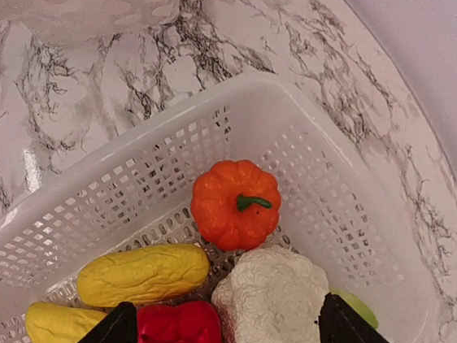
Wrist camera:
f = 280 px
1. Project the fingertip-to-cauliflower vector onto the approach axis: how long is it? Tell me briefly.
The cauliflower: 69 millimeters.
2. Project the fingertip-to-red pepper vector onto the approach axis: how long is it? Tell me briefly.
The red pepper: 39 millimeters.
3. Project the fingertip-to-basket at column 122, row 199 vector onto the approach axis: how long is it? Tell me briefly.
The basket: 121 millimeters.
4. How far must I translate sideways so my jaws align with the basket? Tell me briefly.
It comes to 81 millimeters to the left.
5. How far must I translate sideways so my jaws align with the red pepper? Tell me briefly.
30 millimeters to the left.
6. how far left-right is the cauliflower relative to the hand
Tell me briefly.
Probably 32 millimeters to the right.
7. To center the gripper's aim on the red pepper, which vertical direction in the camera picture? Tell me briefly.
Down, in the camera frame.
